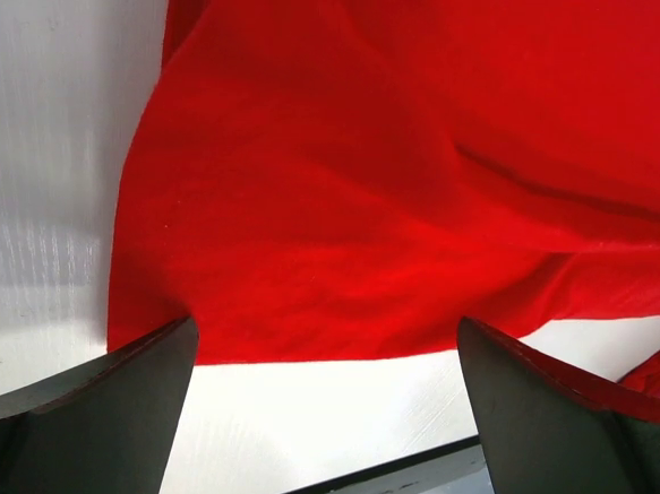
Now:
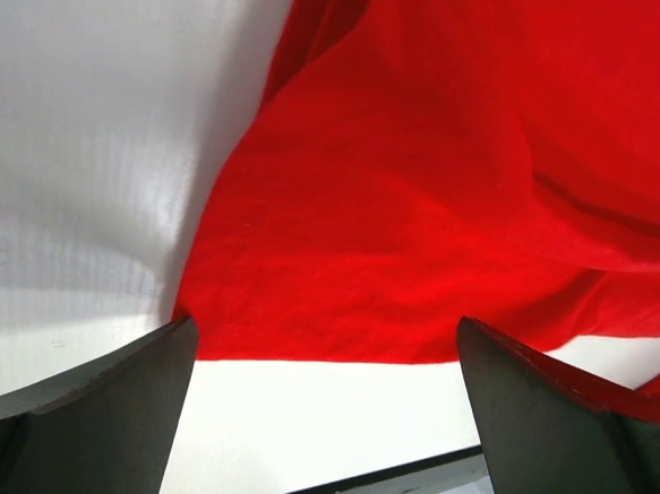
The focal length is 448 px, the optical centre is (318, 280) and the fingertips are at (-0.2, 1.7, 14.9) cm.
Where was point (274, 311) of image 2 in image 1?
[216, 312]
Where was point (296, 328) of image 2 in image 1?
[244, 330]
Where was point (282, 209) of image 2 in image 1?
[199, 205]
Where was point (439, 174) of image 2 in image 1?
[364, 161]
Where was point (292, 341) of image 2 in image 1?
[242, 344]
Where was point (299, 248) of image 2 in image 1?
[228, 244]
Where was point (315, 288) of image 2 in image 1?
[256, 286]
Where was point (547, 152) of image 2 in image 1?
[483, 132]
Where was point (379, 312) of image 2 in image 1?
[332, 309]
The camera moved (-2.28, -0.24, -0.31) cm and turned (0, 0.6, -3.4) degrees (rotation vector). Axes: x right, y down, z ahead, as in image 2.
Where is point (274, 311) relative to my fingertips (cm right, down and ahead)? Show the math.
Match in image 1: (216, 312)
Lens distortion: small
Corrected for the turn = (216, 312) rotated by (0, -0.6, 3.4) degrees = (209, 306)
Parallax in x = 209 - 274 = -65 px
Pixels from centre = 209 - 318 = -109 px
Depth = (focal length * move right - pixels from centre * move ahead) / parallax = (448 * (-2.28) - (-109) * (-0.31)) / (-65) = (-1021.44 - 33.79) / (-65) = -1055.23 / (-65) = 16.2 cm
Right of the camera = (x - centre x) * depth / focal length = (274 - 318) * 16.2 / 448 = -1.6 cm
Down from the camera = (y - centre y) * depth / focal length = (311 - 280) * 16.2 / 448 = 1.1 cm
From the fingertips = (right, down, depth) - fingertips = (-1.6, 1.1, 16.2) - (-0.2, 1.7, 14.9) = (-1.4, -0.6, 1.3) cm
Would the fingertips close on that exact spot? maybe
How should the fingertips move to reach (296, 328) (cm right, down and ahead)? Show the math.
Match in image 1: (244, 330)
Lens distortion: small
Corrected for the turn = (244, 330) rotated by (0, -0.6, 3.4) degrees = (236, 325)
Parallax in x = 236 - 296 = -60 px
Pixels from centre = 236 - 318 = -82 px
Depth = (focal length * move right - pixels from centre * move ahead) / parallax = (448 * (-2.28) - (-82) * (-0.31)) / (-60) = (-1021.44 - 25.42) / (-60) = -1046.86 / (-60) = 17.4 cm
Right of the camera = (x - centre x) * depth / focal length = (296 - 318) * 17.4 / 448 = -0.9 cm
Down from the camera = (y - centre y) * depth / focal length = (328 - 280) * 17.4 / 448 = 1.9 cm
From the fingertips = (right, down, depth) - fingertips = (-0.9, 1.9, 17.4) - (-0.2, 1.7, 14.9) = (-0.7, 0.2, 2.5) cm
Would the fingertips close on that exact spot? no
